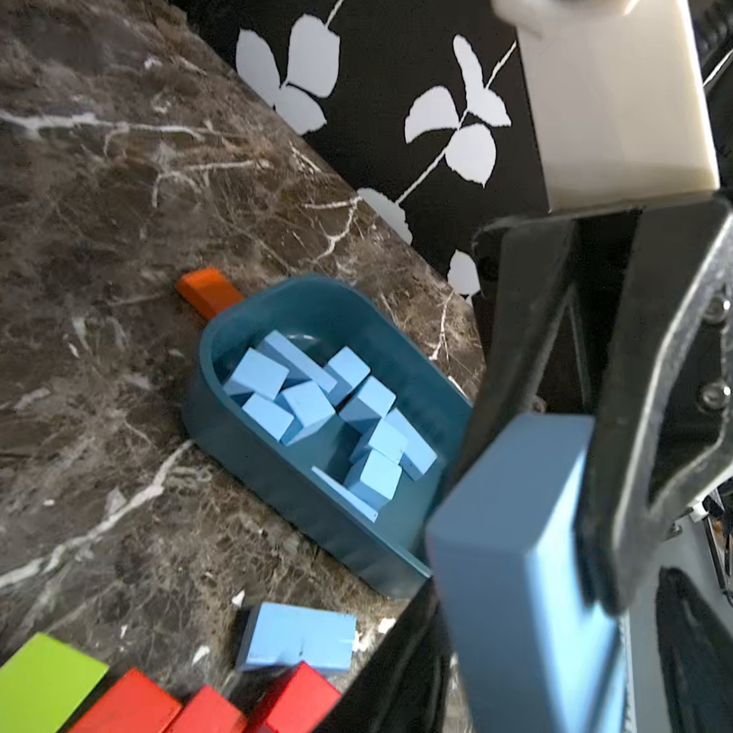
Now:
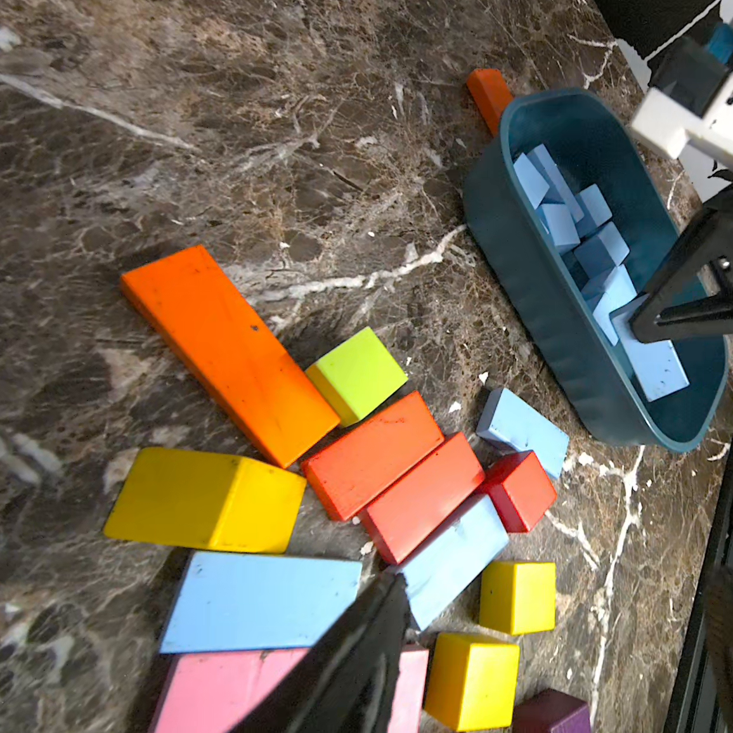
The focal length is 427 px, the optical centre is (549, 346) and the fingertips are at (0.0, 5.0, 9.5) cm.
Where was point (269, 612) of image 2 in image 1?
out of view
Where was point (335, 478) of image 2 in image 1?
out of view
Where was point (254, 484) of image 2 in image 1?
out of view
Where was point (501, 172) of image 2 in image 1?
[207, 389]
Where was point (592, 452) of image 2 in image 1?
[393, 613]
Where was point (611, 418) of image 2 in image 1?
[397, 576]
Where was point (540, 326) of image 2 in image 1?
[298, 516]
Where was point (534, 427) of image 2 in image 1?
[308, 628]
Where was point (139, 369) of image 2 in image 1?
out of view
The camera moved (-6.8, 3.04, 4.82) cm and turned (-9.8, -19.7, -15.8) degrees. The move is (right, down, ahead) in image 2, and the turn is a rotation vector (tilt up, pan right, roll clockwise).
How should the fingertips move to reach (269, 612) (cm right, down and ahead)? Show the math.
In image 1: out of view, so can't triangulate
Depth by eye ≈ 15.8 cm
Right of the camera ≈ -10.3 cm
Down from the camera ≈ 9.2 cm
From the fingertips = (right, down, depth) − fingertips = (-10.3, 9.2, 15.8) − (0.0, 5.0, 9.5) = (-10.3, 4.2, 6.3) cm
Would the fingertips close on that exact spot? no
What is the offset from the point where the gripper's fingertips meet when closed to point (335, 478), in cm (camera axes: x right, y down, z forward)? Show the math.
In image 1: out of view, so can't triangulate
Depth by eye ≈ 18.4 cm
Right of the camera ≈ -9.2 cm
Down from the camera ≈ 5.3 cm
From the fingertips = (right, down, depth) − fingertips = (-9.2, 5.3, 18.4) − (0.0, 5.0, 9.5) = (-9.2, 0.3, 8.9) cm
Would the fingertips close on that exact spot? no
